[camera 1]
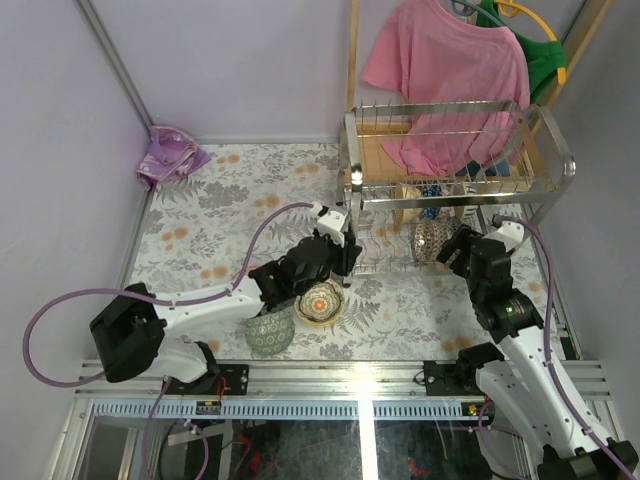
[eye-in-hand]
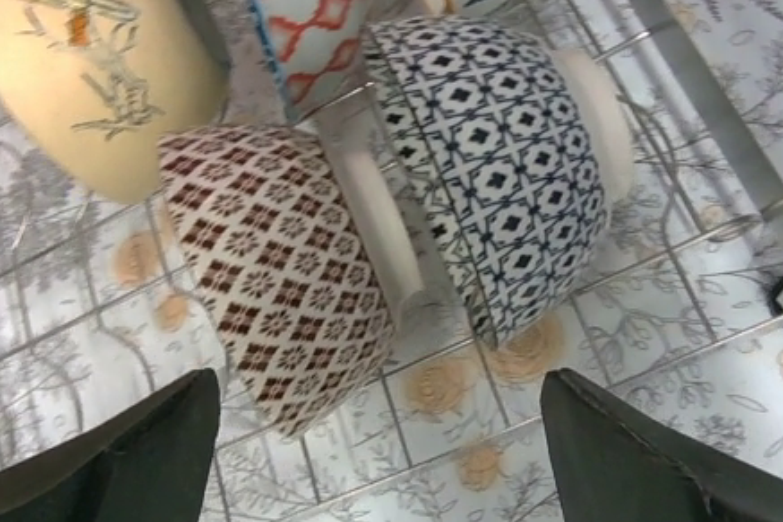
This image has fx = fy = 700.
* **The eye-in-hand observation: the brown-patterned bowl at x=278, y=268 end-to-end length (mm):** 94
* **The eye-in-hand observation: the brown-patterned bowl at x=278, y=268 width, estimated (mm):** 51
